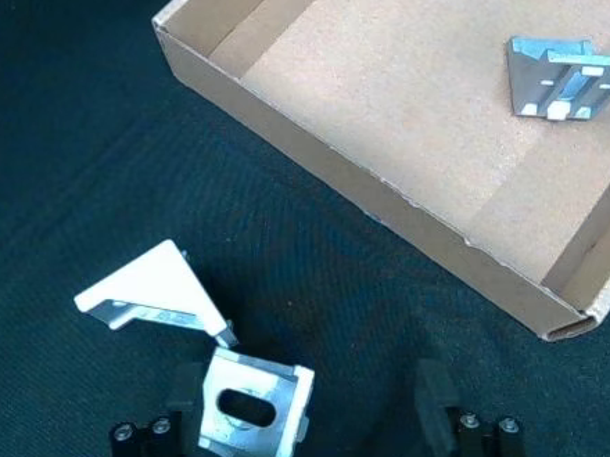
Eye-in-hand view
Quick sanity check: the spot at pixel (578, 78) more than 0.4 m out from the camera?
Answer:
no
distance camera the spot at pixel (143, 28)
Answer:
approximately 0.266 m
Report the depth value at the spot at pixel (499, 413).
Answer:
approximately 0.209 m
